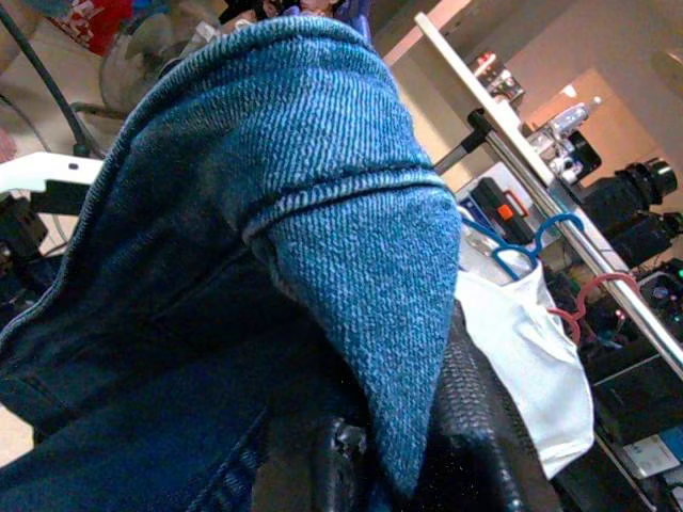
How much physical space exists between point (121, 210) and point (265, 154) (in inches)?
1.63

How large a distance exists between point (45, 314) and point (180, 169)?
0.255ft

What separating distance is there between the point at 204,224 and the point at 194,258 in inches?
0.61

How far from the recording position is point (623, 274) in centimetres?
51.2

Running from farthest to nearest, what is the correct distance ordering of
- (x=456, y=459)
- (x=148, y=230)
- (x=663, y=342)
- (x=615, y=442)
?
(x=615, y=442), (x=663, y=342), (x=148, y=230), (x=456, y=459)

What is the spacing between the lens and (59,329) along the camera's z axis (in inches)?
5.02

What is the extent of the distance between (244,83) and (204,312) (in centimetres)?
7.3

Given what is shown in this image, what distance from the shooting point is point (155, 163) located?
76 millimetres

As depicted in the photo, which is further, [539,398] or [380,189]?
[539,398]

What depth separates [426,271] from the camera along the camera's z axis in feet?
0.199

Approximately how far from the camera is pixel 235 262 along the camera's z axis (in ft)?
0.325

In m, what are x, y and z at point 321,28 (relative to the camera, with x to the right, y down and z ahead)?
(-0.003, -0.034, 0.065)

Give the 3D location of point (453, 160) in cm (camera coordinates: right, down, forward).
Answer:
(18.6, -15.2, 71.2)

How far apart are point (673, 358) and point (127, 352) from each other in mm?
546

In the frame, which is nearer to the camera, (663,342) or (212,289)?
(212,289)

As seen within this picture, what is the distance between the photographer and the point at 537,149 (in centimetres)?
146.6

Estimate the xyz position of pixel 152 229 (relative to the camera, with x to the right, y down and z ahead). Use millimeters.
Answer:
(-40, -5, 91)

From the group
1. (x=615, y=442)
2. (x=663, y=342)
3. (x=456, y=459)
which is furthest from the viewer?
(x=615, y=442)

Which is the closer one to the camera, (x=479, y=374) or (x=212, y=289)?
(x=479, y=374)

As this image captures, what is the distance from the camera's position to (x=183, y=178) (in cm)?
7.8

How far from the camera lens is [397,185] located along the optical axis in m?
0.063

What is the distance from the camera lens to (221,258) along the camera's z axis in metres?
0.098
